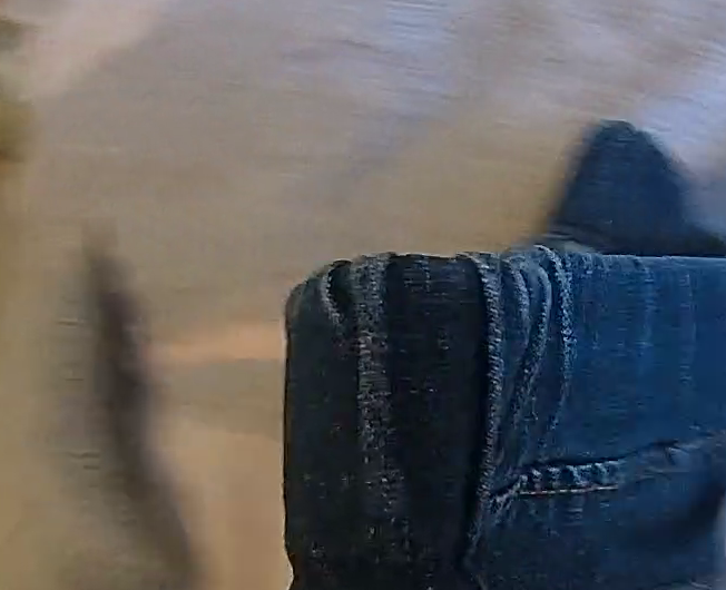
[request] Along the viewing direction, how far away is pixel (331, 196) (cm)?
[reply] 55.1 cm
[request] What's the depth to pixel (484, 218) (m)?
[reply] 0.438 m
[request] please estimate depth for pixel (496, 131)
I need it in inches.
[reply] 17.5 in
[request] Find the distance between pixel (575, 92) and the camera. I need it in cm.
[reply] 39.7 cm
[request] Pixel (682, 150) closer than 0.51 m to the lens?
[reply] yes
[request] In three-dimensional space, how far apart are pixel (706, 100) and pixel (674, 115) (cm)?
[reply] 1.6 cm
